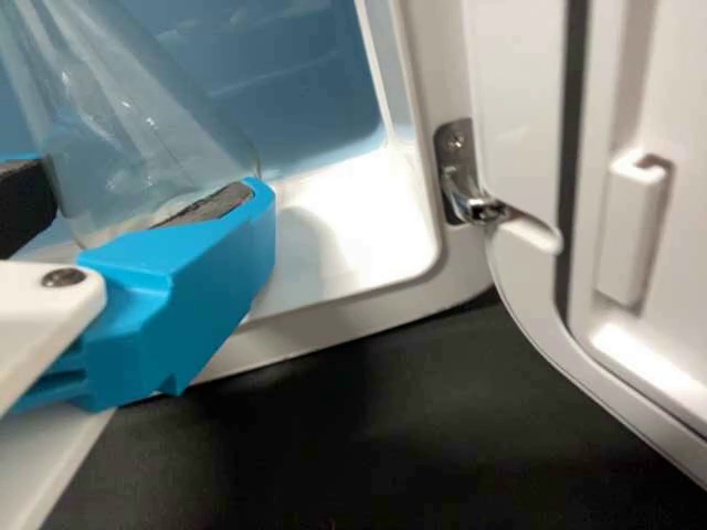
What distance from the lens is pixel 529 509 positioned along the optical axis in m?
0.13

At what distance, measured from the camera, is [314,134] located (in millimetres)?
212

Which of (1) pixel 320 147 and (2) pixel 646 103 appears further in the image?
(1) pixel 320 147

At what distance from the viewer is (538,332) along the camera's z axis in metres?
0.14

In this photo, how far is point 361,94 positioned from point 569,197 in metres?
0.13

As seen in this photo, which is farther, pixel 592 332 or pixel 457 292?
pixel 457 292

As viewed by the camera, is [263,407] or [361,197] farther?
[361,197]

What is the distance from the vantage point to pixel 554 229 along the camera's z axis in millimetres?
111

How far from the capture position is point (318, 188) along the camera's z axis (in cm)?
21.3

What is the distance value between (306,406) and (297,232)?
0.07 m

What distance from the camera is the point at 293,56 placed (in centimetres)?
18.9

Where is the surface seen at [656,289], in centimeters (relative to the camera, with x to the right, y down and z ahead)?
(6.4, 0.5, 10.2)

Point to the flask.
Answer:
(134,123)

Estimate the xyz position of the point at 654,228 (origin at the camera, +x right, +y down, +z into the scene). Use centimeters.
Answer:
(5.8, -0.7, 9.2)

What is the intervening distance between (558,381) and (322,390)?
78 mm

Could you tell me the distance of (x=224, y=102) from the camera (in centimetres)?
19.4

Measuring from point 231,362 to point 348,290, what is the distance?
54 mm

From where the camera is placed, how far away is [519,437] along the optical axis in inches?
5.59
